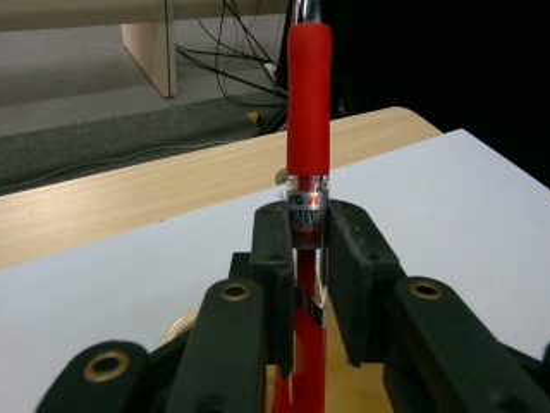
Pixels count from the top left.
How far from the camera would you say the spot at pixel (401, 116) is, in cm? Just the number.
53.1

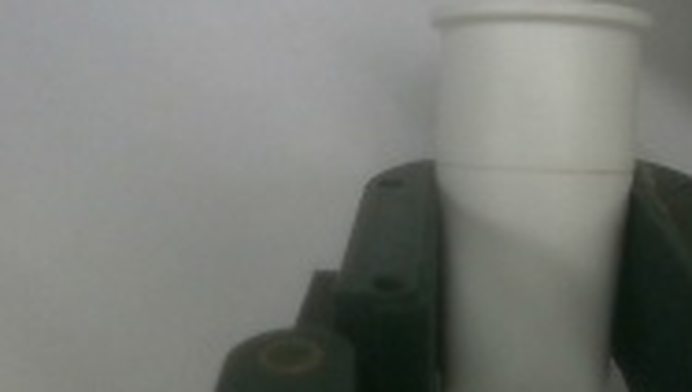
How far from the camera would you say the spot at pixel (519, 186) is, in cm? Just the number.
7.5

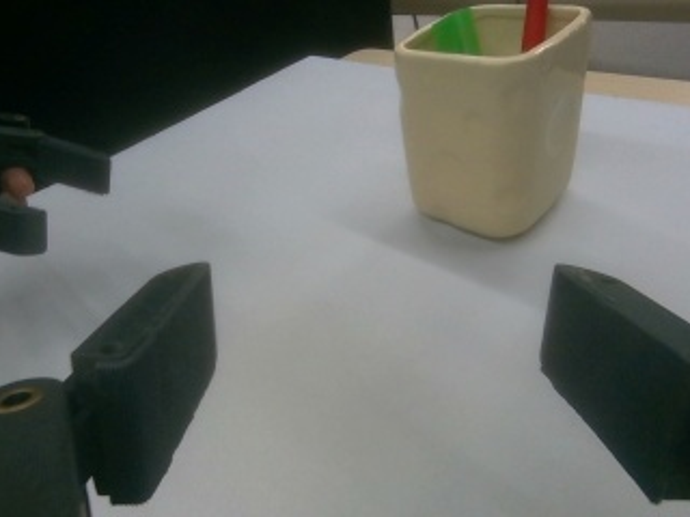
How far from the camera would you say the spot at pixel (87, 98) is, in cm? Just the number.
63.0

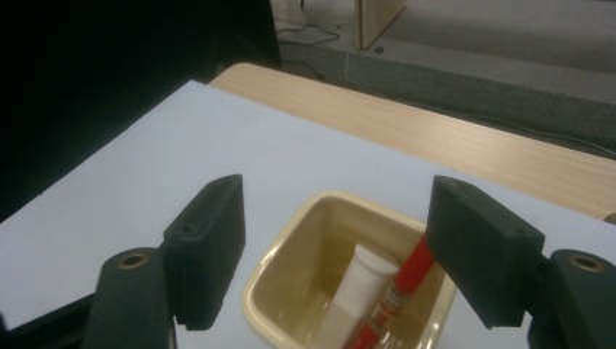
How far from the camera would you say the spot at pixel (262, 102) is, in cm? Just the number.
46.4

